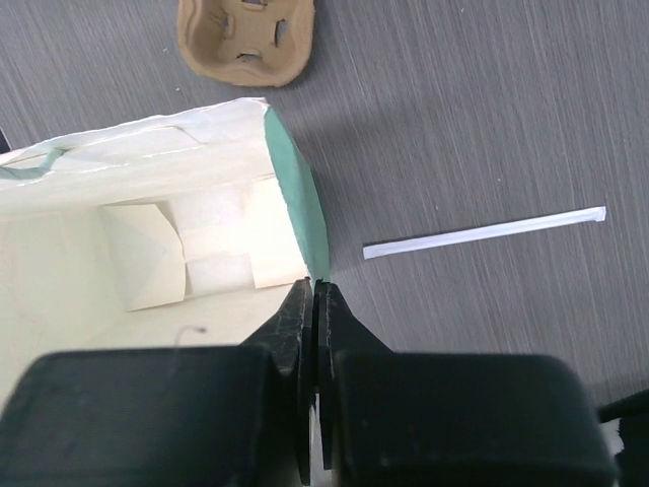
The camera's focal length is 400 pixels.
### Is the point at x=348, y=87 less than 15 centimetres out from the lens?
No

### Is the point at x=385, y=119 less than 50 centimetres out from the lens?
Yes

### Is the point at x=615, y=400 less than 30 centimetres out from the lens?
No

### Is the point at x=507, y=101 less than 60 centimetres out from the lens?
Yes

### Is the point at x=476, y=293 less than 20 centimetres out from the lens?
No

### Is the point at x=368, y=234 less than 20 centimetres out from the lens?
No

